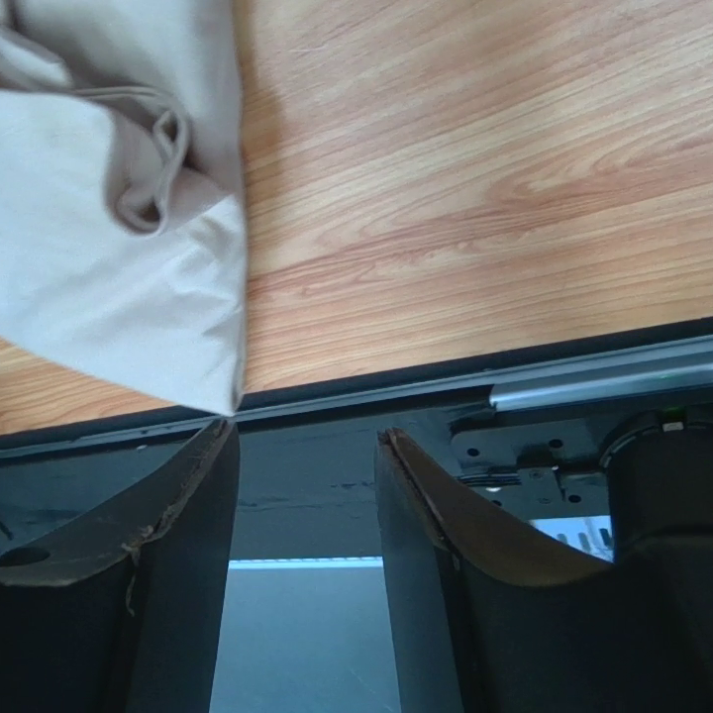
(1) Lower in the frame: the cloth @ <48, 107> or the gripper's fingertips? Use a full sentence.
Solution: The gripper's fingertips are lower in the frame.
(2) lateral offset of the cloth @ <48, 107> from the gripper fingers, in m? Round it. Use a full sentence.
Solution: Relative to the jaws, the side-to-side position of the cloth @ <48, 107> is 0.09 metres left.
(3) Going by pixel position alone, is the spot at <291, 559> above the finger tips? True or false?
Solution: False.
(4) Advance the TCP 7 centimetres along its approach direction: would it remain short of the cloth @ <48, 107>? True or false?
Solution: True
